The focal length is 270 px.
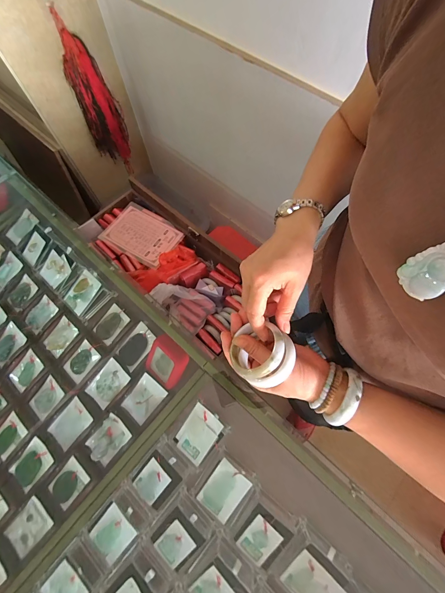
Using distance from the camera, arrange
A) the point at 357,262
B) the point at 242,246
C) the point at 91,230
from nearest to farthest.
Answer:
the point at 357,262 < the point at 91,230 < the point at 242,246

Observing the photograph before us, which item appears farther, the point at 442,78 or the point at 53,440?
the point at 53,440

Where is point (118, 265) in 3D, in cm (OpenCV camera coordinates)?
(-29.0, -9.2, 74.8)

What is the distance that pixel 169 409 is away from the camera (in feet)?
1.645

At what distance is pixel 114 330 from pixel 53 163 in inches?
45.69

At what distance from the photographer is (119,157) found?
1134 millimetres

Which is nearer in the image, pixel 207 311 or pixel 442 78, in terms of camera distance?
pixel 442 78

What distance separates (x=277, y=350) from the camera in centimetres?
30.1

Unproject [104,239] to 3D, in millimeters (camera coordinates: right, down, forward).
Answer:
(-345, -174, 786)

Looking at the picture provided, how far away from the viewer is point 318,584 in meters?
0.391

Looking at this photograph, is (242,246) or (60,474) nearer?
(60,474)

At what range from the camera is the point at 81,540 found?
45.1cm

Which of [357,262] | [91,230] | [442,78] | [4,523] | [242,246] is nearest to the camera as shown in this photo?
[442,78]

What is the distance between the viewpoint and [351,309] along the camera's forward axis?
1.013 ft

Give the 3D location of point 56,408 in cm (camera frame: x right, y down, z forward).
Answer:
(-29.7, 19.7, 49.9)

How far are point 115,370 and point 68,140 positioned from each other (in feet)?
3.048

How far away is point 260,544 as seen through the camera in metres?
0.414

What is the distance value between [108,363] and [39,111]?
0.875 meters

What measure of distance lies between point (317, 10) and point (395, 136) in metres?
0.463

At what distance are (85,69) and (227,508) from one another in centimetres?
115.8

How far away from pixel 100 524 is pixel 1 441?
0.751 ft

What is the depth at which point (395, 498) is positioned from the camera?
1.109m

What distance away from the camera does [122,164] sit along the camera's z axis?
117.3 centimetres
